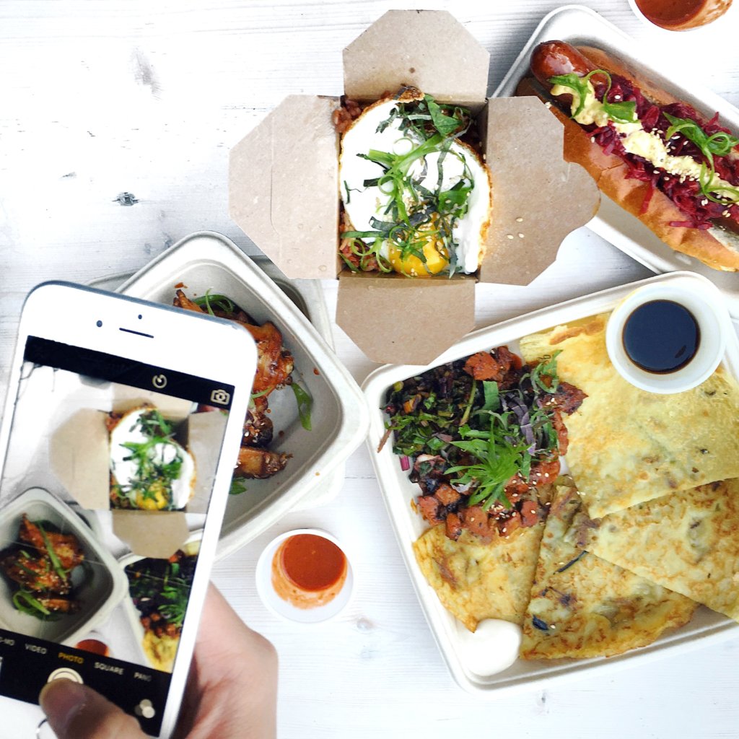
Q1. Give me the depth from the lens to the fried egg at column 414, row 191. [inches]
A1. about 24.3 inches

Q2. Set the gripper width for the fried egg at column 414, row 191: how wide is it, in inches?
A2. about 4.6 inches

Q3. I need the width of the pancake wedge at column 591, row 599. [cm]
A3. about 10.2 centimetres

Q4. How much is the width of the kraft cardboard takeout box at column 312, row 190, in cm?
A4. about 21.2 centimetres

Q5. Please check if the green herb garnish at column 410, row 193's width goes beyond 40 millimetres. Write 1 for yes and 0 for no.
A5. 1

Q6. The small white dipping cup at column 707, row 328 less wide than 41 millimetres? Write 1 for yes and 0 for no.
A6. 0

